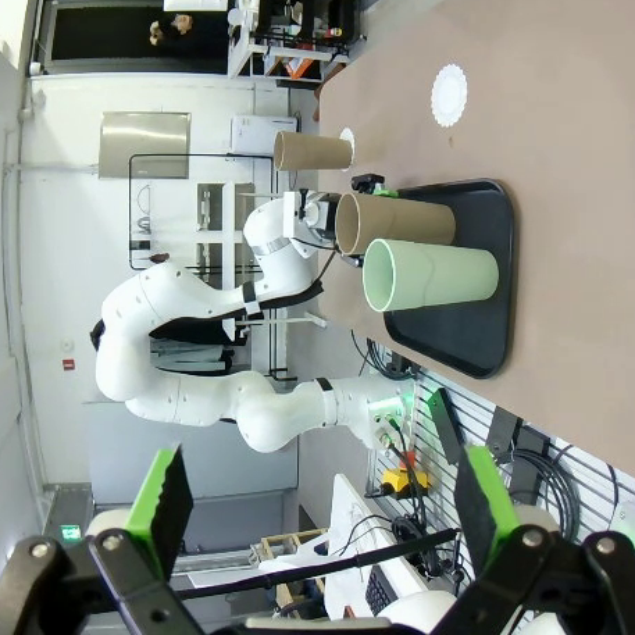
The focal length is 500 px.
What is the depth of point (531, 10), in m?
0.476
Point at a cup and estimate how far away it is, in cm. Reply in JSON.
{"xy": [407, 274], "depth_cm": 55.0}
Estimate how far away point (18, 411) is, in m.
3.847
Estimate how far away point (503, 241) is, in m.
0.581
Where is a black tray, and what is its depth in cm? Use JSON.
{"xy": [463, 336], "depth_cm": 68.3}
